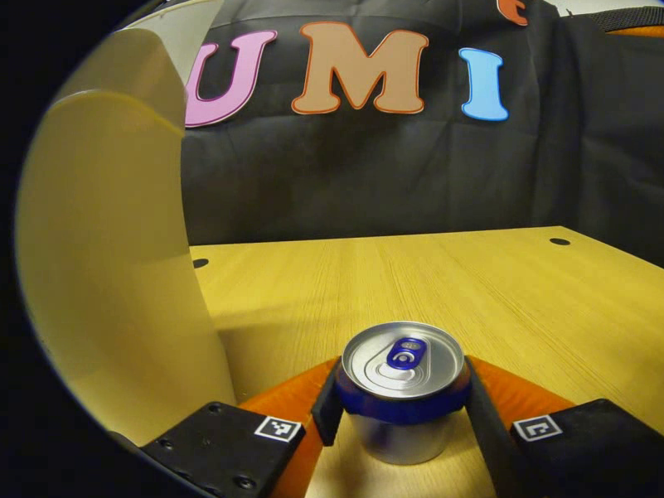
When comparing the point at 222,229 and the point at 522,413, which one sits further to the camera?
the point at 222,229

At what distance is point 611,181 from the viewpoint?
0.38 m

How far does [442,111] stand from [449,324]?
21.66 inches

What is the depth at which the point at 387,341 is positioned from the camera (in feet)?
0.43

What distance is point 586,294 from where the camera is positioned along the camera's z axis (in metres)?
0.25

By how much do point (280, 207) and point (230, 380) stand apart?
46.3cm

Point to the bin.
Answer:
(117,271)

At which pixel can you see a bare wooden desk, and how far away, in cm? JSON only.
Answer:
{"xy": [506, 287], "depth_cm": 32.4}

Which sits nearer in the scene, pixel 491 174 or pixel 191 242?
pixel 491 174

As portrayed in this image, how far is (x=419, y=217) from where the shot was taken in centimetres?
62.9

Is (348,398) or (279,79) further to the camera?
(279,79)

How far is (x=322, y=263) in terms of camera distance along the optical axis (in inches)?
18.81

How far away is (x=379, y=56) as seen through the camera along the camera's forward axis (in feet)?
1.47

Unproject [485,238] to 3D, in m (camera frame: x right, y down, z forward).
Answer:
(0.356, -0.027, 0.537)

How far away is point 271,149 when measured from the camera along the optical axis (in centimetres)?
54.1

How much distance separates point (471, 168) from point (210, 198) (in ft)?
2.13

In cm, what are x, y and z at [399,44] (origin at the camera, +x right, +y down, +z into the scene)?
(11.3, -55.7, 43.1)

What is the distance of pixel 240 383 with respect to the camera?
214 mm

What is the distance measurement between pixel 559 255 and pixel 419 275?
12.80 inches
